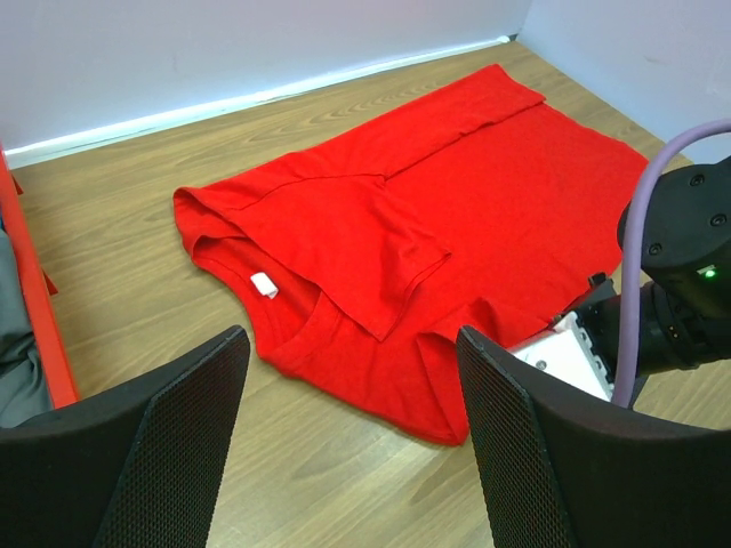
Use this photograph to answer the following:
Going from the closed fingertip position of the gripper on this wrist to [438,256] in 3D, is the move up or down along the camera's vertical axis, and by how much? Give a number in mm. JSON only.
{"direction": "up", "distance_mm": 44}

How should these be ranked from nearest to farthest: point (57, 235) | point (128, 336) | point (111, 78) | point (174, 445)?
point (174, 445), point (128, 336), point (57, 235), point (111, 78)

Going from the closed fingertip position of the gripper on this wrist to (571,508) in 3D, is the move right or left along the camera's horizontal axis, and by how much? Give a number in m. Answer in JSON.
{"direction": "right", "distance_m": 0.037}

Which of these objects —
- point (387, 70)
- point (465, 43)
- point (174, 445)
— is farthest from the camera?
point (465, 43)

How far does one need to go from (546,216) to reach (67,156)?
58.6cm

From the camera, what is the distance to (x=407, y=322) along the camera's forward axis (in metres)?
0.446

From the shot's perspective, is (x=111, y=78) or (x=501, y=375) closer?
(x=501, y=375)

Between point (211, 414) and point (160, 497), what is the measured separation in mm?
29

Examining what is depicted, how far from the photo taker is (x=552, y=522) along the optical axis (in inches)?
2.92

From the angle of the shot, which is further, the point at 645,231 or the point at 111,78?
the point at 111,78

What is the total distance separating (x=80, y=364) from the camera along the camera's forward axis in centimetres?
38.0

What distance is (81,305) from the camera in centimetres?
41.2

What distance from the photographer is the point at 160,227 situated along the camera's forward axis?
47.7cm

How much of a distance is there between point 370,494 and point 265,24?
57.0 cm

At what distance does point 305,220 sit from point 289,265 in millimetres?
63

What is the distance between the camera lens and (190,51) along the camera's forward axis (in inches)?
21.75

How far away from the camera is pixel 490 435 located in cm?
11.1

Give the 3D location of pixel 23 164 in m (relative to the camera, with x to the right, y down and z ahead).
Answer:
(-0.393, -0.130, 0.504)

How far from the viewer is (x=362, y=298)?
1.477ft

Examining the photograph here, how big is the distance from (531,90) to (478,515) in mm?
659

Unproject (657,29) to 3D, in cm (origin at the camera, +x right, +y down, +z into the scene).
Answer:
(45.5, -39.4, 69.6)

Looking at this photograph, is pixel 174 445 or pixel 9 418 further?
pixel 9 418

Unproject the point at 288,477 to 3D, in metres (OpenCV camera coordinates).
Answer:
(-0.063, 0.156, 0.351)

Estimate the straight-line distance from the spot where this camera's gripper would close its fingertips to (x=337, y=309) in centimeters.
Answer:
29.1

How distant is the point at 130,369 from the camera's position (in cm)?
38.3

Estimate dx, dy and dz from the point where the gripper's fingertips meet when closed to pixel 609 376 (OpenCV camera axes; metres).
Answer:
(0.153, 0.040, 0.121)

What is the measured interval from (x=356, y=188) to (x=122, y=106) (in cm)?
31.2
